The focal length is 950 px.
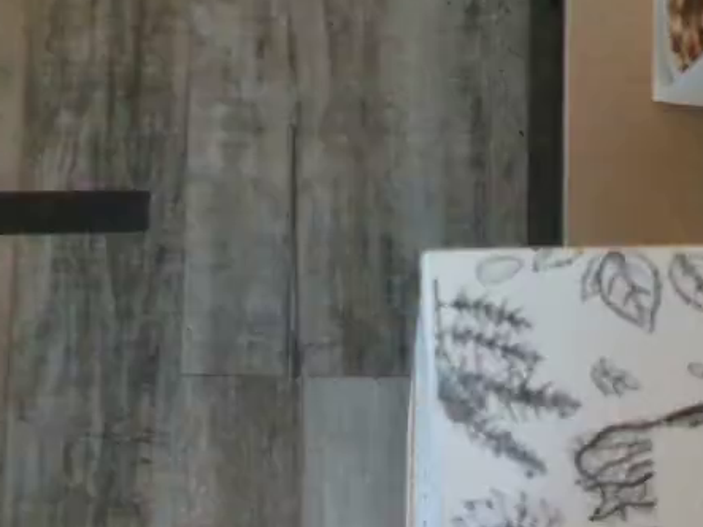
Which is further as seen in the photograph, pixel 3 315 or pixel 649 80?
pixel 3 315

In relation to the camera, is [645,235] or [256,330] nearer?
[645,235]

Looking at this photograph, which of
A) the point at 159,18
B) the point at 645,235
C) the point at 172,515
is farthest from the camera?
the point at 159,18

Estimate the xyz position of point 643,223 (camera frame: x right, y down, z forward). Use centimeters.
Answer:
(10.7, -1.5, 34.6)

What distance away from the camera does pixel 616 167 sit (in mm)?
349

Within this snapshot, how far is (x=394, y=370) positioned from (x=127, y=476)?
0.121 m

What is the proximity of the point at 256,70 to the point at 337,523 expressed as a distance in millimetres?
201

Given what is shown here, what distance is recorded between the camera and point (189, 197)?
42.5 cm

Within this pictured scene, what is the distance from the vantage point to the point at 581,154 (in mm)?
350

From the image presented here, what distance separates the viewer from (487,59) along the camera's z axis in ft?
1.415

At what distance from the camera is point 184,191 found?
425 millimetres

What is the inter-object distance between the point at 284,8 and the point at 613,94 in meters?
0.161

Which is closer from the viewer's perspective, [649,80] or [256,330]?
[649,80]

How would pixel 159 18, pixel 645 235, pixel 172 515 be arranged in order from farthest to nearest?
pixel 159 18 > pixel 172 515 > pixel 645 235

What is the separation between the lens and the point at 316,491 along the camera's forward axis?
40.8cm

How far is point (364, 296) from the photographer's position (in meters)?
0.418

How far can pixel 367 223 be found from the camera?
42.3 cm

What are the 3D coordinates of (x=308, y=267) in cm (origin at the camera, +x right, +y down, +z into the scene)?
(-1.9, 0.2, 42.0)

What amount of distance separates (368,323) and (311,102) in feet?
0.335

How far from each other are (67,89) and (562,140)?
0.721 feet

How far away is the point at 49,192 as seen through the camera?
1.399 ft

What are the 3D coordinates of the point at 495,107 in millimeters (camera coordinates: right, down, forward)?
(65, -70, 429)

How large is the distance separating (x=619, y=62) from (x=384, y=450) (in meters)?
0.185
